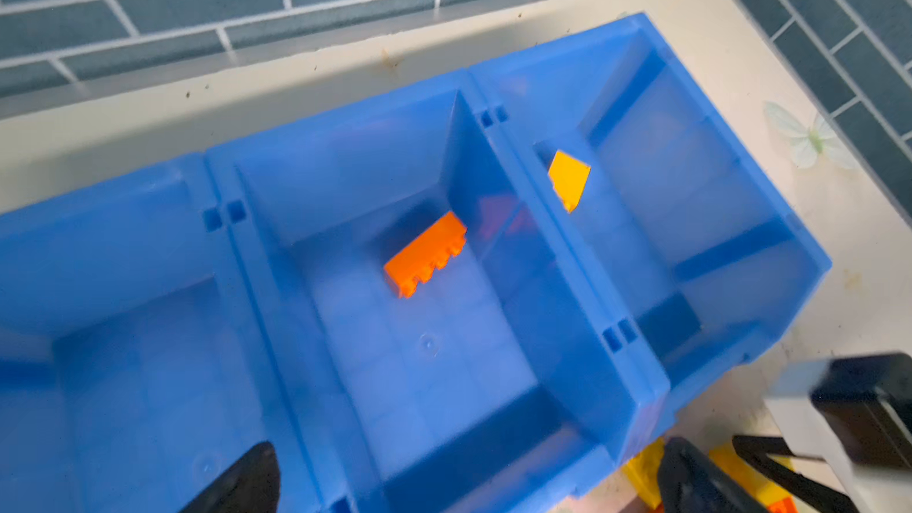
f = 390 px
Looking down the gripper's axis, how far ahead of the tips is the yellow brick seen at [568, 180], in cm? 24.7 centimeters
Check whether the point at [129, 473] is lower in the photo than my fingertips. yes
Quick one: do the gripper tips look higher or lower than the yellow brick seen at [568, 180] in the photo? lower
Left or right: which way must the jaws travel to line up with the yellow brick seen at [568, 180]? right
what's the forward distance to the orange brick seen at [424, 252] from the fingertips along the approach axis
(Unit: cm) 17.7 centimeters
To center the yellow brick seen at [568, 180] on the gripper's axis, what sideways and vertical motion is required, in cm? right by 8.4 centimeters, then down by 3.1 centimeters
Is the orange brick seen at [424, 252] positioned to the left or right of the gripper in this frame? left
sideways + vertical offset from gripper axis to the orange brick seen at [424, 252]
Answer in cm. left by 3.2 centimeters, then down by 5.4 centimeters
